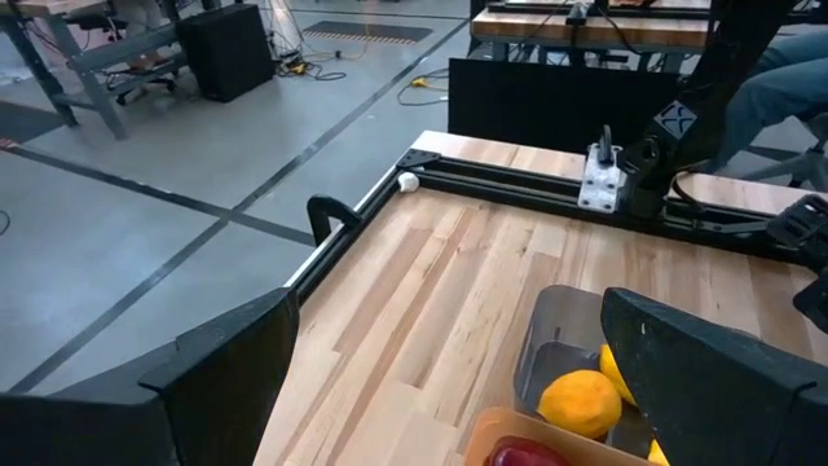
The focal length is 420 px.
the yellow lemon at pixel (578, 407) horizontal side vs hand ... right
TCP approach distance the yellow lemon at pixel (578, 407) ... 0.184 m
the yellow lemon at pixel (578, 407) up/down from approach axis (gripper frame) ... 0.198 m down
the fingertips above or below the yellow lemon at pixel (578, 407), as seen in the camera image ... above
